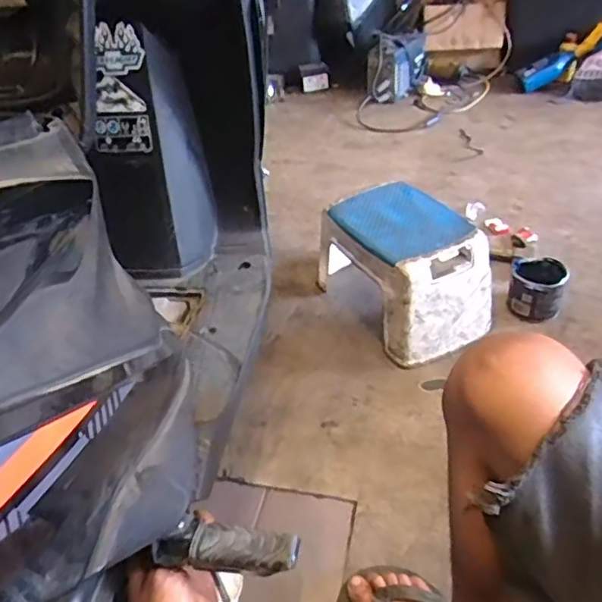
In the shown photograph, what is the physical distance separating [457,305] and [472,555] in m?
0.609

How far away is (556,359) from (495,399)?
0.190 ft

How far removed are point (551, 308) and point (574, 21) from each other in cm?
169.2

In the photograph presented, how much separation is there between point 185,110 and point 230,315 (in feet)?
1.013

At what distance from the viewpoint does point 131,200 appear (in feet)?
2.813

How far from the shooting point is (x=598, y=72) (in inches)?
76.02

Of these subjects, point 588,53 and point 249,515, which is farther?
point 588,53

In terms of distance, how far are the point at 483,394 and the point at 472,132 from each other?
66.30 inches

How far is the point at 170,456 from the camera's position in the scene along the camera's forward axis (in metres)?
0.442

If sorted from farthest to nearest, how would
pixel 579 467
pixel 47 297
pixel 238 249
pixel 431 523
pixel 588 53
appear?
pixel 588 53, pixel 238 249, pixel 431 523, pixel 579 467, pixel 47 297

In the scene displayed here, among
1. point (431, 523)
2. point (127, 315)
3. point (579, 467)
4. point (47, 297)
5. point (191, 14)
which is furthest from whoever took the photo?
point (431, 523)

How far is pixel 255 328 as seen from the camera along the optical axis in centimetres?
74.0

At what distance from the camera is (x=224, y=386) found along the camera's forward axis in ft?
2.022

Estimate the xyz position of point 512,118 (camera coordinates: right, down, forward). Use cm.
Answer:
(69.6, -59.9, 192.6)

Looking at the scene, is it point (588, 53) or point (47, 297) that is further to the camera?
point (588, 53)

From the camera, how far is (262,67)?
860 millimetres

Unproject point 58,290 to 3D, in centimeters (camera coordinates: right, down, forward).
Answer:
(-14.7, -0.7, 35.4)

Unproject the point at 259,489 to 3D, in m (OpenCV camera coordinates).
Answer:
(-0.065, 0.298, 0.929)

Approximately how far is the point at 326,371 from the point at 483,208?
662mm

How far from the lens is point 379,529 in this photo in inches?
33.78

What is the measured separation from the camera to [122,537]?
35.0 centimetres

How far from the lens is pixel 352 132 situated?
214.8cm

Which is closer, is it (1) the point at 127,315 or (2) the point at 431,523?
(1) the point at 127,315
